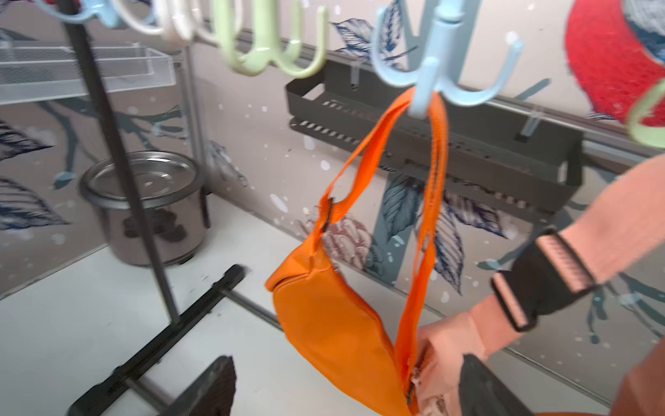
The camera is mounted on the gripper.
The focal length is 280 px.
Depth estimate for the surface at [463, 239], please. Answer in metres. Leave out the unit.
0.549

Depth estimate for the surface at [134, 368], please. Answer in metres. Leave out the unit.
0.437

Depth estimate for the surface at [203, 321], please. Answer in metres. Leave out the unit.
0.530

Depth estimate for the surface at [662, 53], please. Answer in metres. Leave out the unit.
0.317

